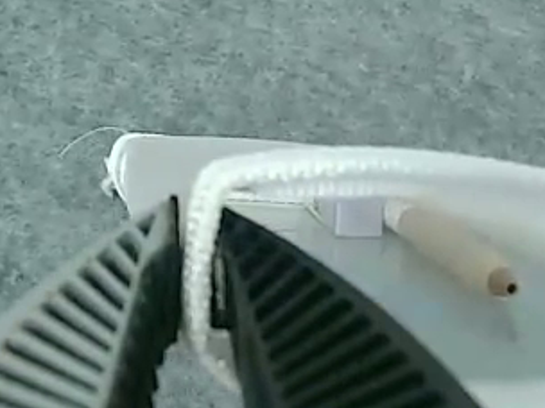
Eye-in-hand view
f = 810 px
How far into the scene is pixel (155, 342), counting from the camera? 5 in
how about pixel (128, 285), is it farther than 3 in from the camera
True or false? True
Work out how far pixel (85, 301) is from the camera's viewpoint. 4 in
